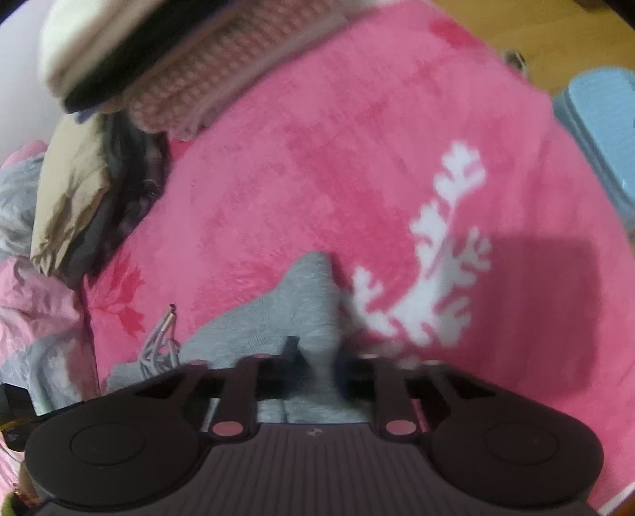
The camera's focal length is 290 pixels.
### Distance, point [102, 125] to point [96, 362], in inches? Answer in a sentence.
A straight line from point [102, 125] to point [96, 362] would be 11.9 inches long.

### So how far away from us is point [96, 362] in this picture, in inches? Answer in a sentence.
Point [96, 362] has a depth from the camera of 12.4 inches.

### What's the depth of point [281, 171] in this frame, in inches? Answer in a sentence.
Seen from the camera, point [281, 171] lies at a depth of 6.9 inches.

